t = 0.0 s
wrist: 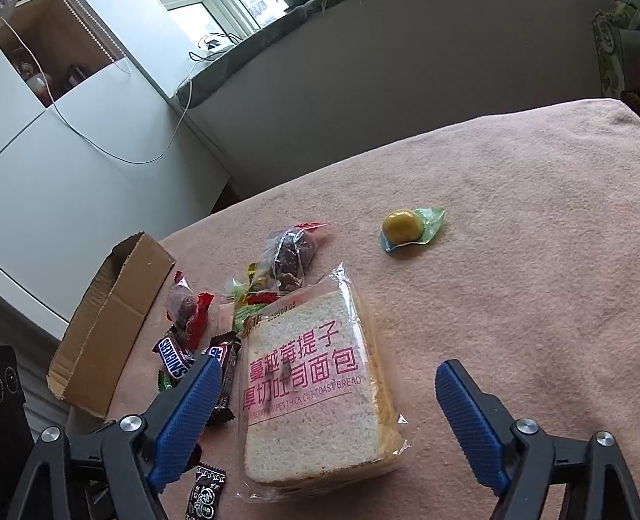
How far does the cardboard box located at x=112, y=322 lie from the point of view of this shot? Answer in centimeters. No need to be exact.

31

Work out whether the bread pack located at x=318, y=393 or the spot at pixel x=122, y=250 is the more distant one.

spot at pixel x=122, y=250

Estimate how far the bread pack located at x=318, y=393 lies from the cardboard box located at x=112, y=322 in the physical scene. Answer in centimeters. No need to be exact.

31

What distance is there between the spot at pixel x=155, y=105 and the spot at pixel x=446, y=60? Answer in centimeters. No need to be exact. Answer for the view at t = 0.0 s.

74

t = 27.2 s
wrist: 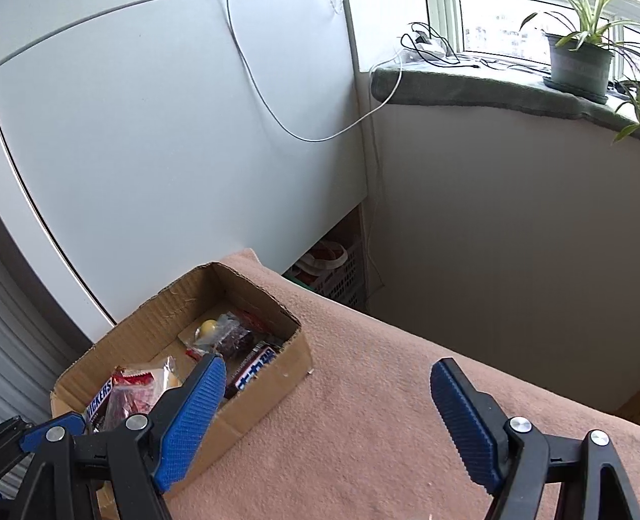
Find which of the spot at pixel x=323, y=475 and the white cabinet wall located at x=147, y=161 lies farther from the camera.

white cabinet wall located at x=147, y=161

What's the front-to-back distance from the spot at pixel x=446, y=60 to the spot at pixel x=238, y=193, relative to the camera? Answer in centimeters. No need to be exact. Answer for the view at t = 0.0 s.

42

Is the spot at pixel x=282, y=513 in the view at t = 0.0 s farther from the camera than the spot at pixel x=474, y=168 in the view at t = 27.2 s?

no

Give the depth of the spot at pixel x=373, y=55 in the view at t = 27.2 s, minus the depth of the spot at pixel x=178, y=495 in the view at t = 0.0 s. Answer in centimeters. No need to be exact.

42

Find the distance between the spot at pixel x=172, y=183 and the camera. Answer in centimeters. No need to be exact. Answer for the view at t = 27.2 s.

36

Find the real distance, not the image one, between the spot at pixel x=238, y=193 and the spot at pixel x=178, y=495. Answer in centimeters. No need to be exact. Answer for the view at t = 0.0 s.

90

